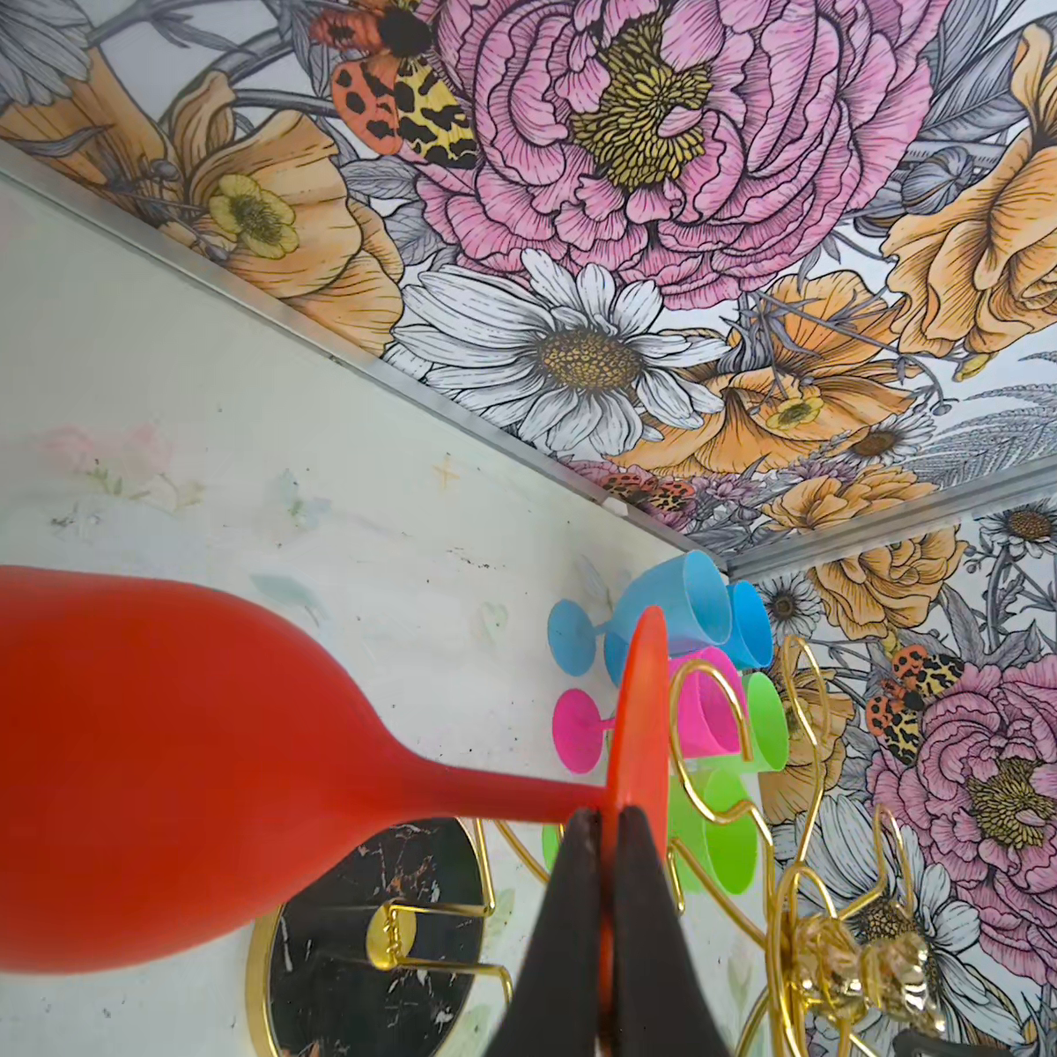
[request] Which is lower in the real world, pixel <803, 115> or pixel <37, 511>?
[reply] pixel <37, 511>
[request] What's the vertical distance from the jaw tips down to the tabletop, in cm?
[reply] 34.0 cm
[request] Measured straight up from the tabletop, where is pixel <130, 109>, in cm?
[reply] 5.7 cm
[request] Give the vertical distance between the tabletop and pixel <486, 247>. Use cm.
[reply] 14.7 cm
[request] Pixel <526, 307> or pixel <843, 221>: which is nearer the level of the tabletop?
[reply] pixel <526, 307>
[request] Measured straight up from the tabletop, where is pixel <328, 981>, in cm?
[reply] 2.1 cm
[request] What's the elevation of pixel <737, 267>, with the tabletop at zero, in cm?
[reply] 28.7 cm
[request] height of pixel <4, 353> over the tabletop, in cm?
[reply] 0.0 cm
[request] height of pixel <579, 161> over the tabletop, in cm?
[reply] 24.5 cm
